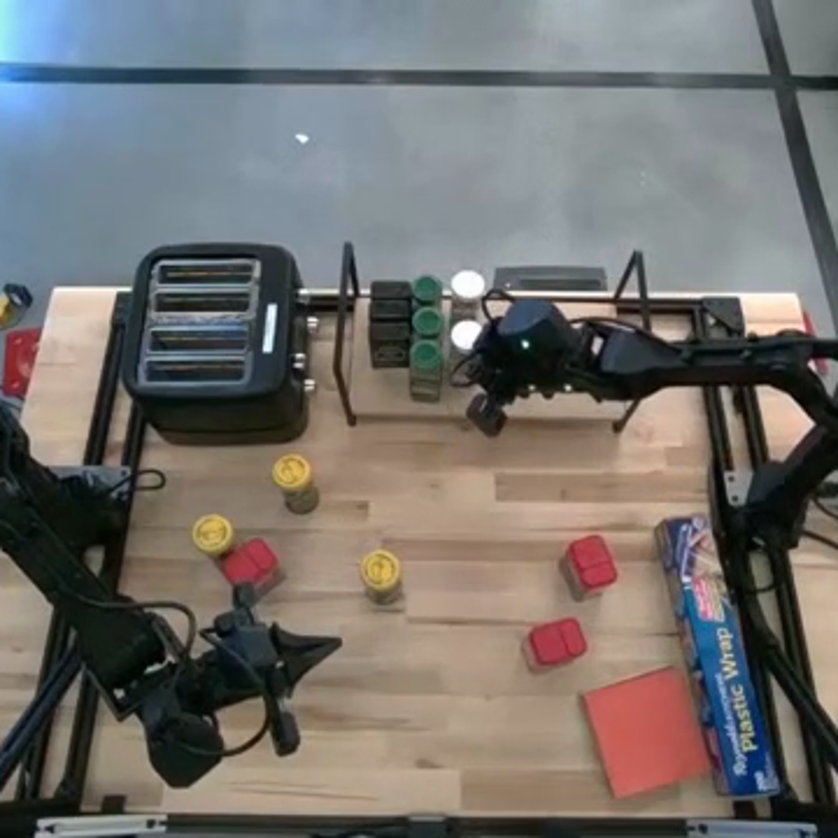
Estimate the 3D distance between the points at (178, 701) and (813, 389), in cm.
65.8
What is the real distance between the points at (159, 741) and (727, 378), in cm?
63.7
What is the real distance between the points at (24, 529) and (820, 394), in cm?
73.1
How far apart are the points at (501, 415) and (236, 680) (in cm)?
44.8
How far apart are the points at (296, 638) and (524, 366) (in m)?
0.416
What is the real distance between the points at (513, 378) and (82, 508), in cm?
55.2
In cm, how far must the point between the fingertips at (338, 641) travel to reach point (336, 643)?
0.9
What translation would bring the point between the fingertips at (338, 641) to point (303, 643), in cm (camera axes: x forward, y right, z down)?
-2.3, -3.5, -0.4
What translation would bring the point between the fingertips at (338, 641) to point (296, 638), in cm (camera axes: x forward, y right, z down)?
-2.3, -4.3, -0.9
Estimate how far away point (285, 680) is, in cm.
75.9
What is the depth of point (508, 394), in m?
0.973
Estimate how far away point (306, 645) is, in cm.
79.5
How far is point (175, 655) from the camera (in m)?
0.705
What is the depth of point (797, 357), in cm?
69.8
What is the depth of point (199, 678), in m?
0.735
